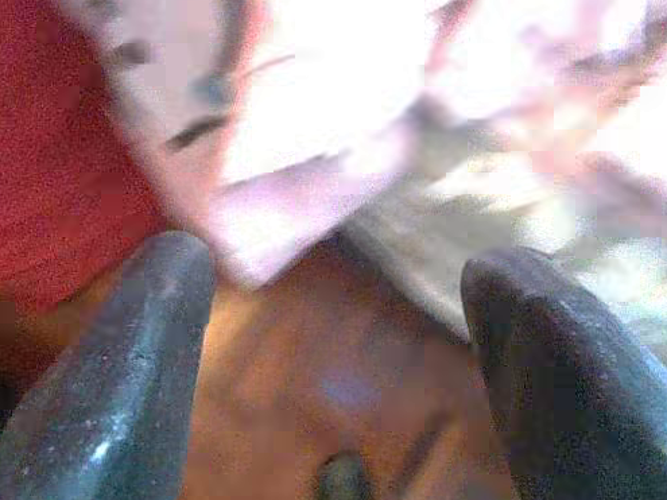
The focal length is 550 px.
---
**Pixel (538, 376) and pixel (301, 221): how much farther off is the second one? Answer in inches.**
9.1 inches

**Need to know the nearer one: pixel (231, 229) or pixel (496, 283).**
pixel (496, 283)

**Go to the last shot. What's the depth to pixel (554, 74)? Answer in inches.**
10.5 inches

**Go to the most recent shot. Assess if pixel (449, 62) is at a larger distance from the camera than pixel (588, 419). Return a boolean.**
true

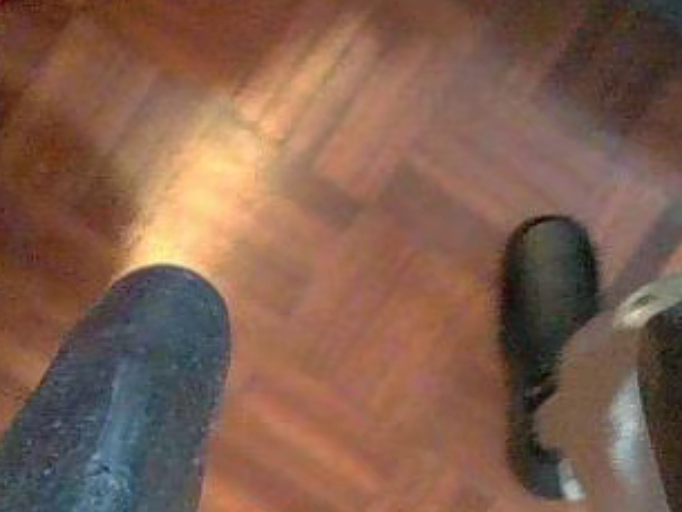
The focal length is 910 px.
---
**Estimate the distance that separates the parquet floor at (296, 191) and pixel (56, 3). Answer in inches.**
8.5 inches

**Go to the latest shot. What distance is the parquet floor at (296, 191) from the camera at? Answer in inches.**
25.7 inches

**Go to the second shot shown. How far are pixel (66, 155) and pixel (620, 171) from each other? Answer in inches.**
15.7 inches

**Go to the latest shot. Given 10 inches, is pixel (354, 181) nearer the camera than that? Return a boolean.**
false

